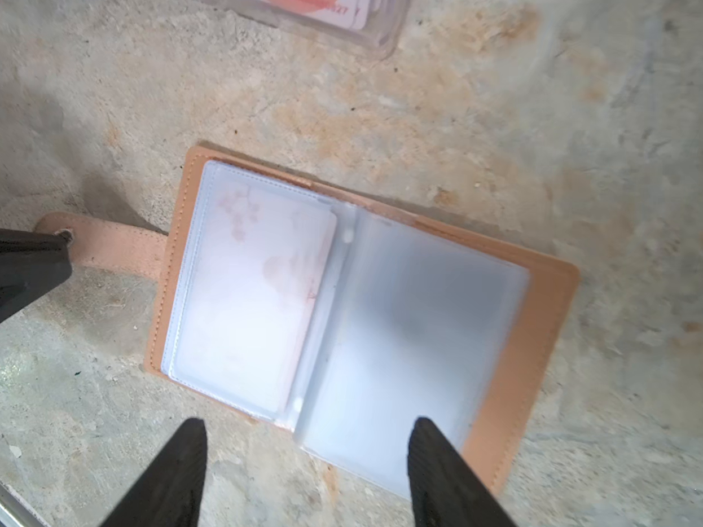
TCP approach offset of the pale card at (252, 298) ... 7.0 cm
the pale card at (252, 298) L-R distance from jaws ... 2.3 cm to the left
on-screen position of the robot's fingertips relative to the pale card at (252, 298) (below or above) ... below
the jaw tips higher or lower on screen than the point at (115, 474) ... higher
